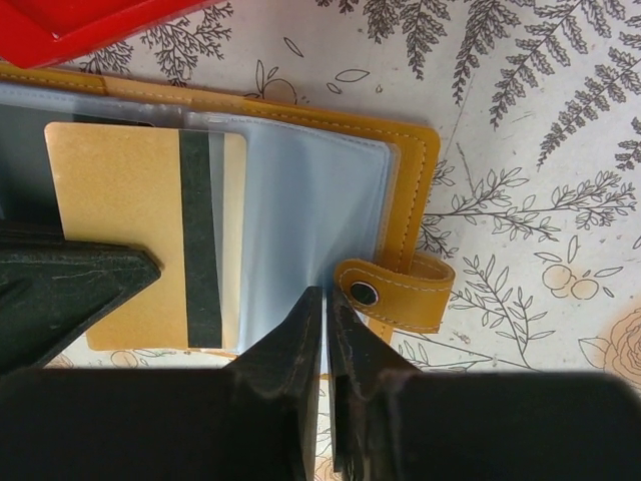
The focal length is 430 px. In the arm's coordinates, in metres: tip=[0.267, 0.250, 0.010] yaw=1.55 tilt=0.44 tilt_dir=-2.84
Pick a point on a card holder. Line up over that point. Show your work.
Card holder: at (403, 273)
Where the gripper would land: (324, 298)
Offset right in the image: about 0.027 m
Offset up in the image: about 0.011 m
Image right, in the arm's axes = (cos(yaw), sin(yaw)) = (cos(1.55), sin(1.55)) = (0.021, 1.000)
Image up, in the arm's axes = (-sin(yaw), cos(yaw)) = (-1.000, 0.021)
Move = offset right * image right + offset up * image up = 0.027 * (0.021, 1.000) + 0.011 * (-1.000, 0.021) = (-0.010, 0.027) m
Target = tip + move = (0.267, 0.250) + (-0.010, 0.027) = (0.257, 0.277) m
Length of the move = sqrt((-0.010)^2 + 0.027^2) = 0.029 m
Lined up to begin with (within 0.02 m)? 0.029 >= 0.02, so no
